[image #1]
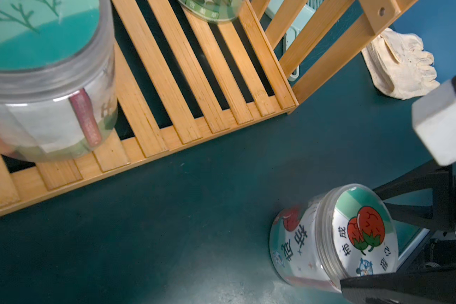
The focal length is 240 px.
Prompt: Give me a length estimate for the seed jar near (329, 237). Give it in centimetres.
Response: 11.1 cm

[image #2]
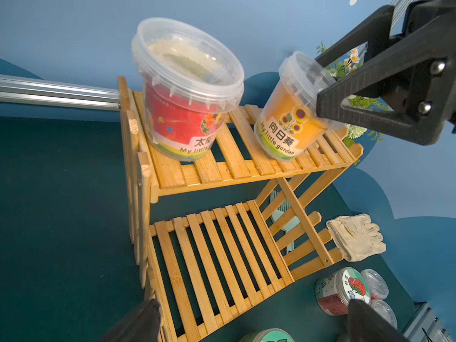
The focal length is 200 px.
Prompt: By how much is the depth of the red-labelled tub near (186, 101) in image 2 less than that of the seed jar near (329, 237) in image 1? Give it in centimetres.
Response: 5.7 cm

